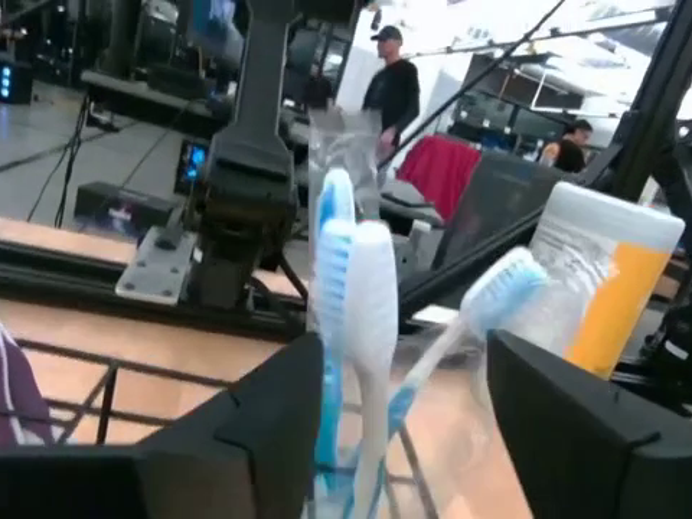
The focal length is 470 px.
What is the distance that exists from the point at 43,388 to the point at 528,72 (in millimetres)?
5127

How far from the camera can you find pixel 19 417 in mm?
147

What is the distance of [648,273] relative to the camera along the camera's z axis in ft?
1.176

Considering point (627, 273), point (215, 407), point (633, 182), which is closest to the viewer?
point (215, 407)

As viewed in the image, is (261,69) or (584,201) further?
(261,69)

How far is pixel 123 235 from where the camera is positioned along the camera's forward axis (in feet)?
9.278

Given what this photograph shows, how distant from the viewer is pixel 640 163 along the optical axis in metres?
0.441

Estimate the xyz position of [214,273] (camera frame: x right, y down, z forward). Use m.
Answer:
(-0.117, 0.012, 0.417)

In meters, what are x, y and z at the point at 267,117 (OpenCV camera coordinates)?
(-0.070, -0.126, 0.418)

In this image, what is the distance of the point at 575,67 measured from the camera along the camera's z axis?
450.6 cm

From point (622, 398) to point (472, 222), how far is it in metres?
2.086

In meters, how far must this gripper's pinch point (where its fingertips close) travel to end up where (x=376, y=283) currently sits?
0.022

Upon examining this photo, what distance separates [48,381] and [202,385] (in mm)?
95

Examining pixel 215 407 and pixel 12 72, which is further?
pixel 12 72

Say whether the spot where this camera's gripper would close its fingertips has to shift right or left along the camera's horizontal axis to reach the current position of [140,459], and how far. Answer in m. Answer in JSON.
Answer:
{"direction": "left", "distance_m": 0.029}

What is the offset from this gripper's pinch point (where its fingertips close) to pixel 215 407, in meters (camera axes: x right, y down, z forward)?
(-0.032, 0.002, -0.040)

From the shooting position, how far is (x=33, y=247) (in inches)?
16.70

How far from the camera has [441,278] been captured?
45.2 centimetres

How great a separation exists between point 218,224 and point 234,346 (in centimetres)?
10.5

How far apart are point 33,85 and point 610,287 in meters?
5.937

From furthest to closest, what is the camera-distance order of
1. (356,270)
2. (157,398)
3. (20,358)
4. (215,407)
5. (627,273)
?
(627,273) → (157,398) → (20,358) → (356,270) → (215,407)

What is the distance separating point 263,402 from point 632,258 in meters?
0.367

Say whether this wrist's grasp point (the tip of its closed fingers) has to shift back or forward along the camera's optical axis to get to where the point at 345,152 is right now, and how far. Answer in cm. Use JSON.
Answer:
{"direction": "forward", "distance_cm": 4.9}

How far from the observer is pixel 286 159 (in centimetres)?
40.6

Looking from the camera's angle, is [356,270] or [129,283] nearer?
[356,270]

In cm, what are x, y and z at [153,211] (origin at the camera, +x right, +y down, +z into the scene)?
(-116.3, -29.2, 285.4)

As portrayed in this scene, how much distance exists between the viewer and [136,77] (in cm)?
99.5
